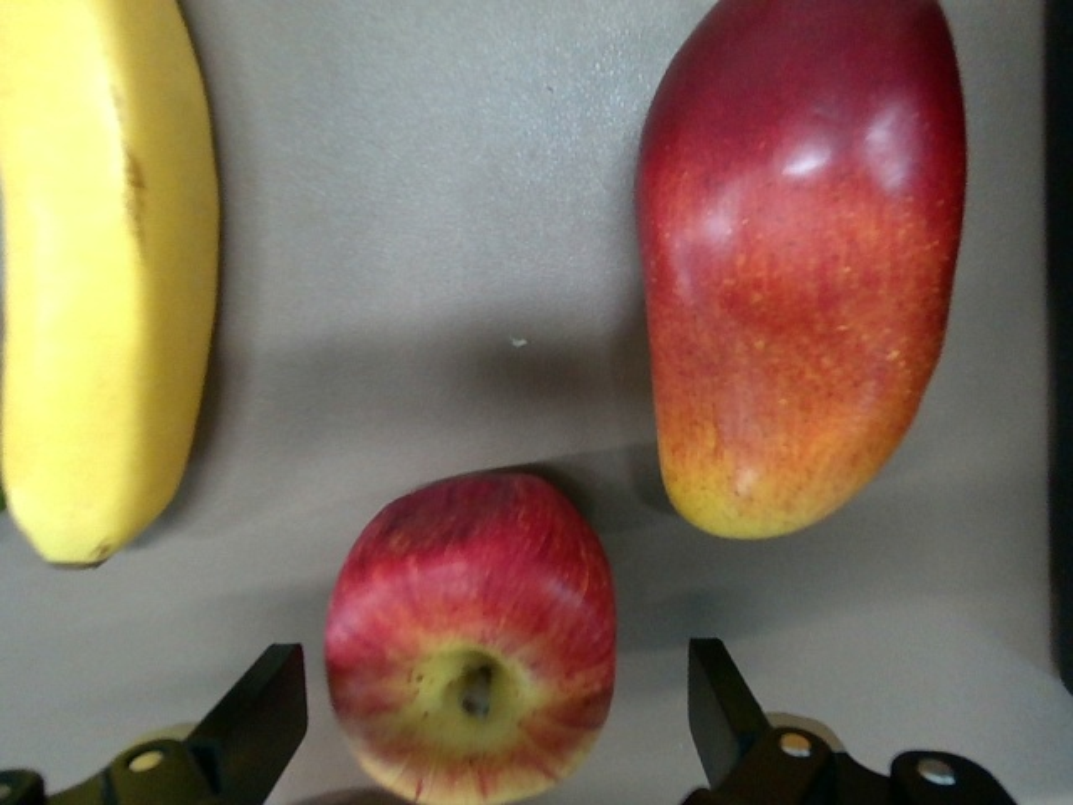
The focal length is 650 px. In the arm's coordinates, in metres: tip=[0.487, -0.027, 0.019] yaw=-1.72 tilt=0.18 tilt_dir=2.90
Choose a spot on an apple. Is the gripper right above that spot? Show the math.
Apple: pixel (471, 638)
Where the gripper would land: (500, 655)
Offset right in the picture ~ -0.003 m
Offset up in the picture ~ 0.026 m
Picture right, in the arm's axes = (cos(yaw), sin(yaw)) = (cos(-1.72), sin(-1.72)) = (-0.149, -0.989)
Picture up, in the arm's axes = (-sin(yaw), cos(yaw)) = (0.989, -0.149)
Move = offset right * picture right + offset up * picture up = -0.003 * (-0.149, -0.989) + 0.026 * (0.989, -0.149) = (0.026, -0.001) m
Target = tip + move = (0.487, -0.027) + (0.026, -0.001) = (0.513, -0.028) m
Length of the move = sqrt(0.026**2 + (-0.001)**2) = 0.026 m
Lined up (within 0.02 m)? 0.026 >= 0.02, so no
